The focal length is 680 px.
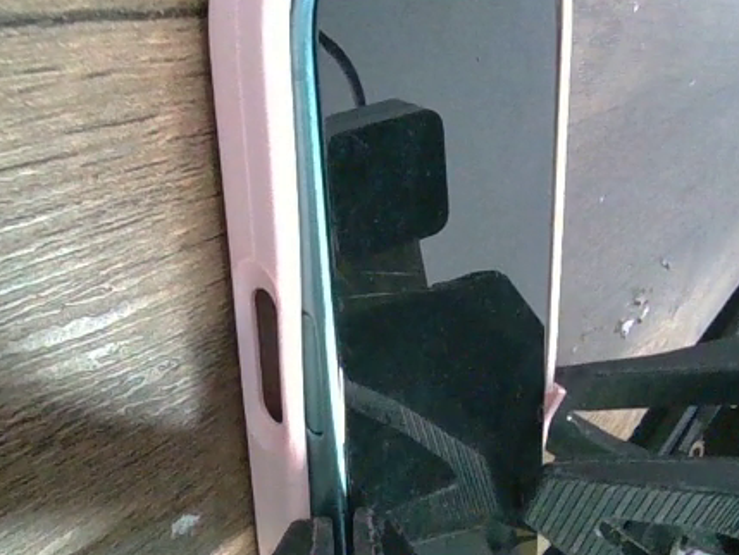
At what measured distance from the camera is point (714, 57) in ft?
0.840

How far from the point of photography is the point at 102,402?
7.6 centimetres

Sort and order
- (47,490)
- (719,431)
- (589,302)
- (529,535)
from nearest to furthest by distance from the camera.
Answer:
(47,490), (529,535), (719,431), (589,302)

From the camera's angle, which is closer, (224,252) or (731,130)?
(224,252)

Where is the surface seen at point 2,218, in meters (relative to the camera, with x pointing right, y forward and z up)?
(-0.035, 0.062, 0.006)

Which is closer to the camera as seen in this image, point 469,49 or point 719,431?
point 469,49

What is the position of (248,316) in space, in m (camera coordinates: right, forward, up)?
(-0.015, 0.085, -0.005)

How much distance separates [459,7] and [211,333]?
0.179 feet

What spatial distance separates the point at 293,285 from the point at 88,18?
0.035 meters

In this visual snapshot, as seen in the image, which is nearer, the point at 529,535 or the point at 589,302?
the point at 529,535

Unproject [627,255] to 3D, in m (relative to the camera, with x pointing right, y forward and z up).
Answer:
(0.085, 0.227, 0.007)

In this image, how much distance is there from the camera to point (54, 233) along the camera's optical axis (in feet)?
0.219

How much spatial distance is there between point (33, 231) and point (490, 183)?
6.9cm

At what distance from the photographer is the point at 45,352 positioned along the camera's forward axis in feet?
0.225

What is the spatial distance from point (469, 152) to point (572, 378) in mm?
84

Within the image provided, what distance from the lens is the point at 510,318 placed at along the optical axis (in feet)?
0.404

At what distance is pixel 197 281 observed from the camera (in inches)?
3.27

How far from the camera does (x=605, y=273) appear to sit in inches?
8.37

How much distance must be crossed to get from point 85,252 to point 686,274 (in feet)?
0.954

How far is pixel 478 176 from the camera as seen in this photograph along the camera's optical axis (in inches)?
4.16

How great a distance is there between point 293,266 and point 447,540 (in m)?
0.065

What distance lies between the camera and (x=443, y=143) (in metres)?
0.096

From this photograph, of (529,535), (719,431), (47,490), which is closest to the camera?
(47,490)
